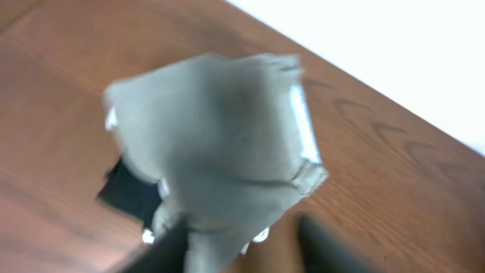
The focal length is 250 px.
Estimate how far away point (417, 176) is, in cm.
56.7
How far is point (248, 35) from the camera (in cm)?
55.8
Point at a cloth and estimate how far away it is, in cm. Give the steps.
Location: (209, 133)
Endpoints: (194, 57), (249, 239)
Size in the image = √((249 − 194)² + (239 − 57)²) = 190 px
True size ≈ 23.1 cm
Depth = focal length × true size ÷ size in the image = 250 × 23.1 ÷ 190 = 30.4 cm
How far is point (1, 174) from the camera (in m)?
0.351
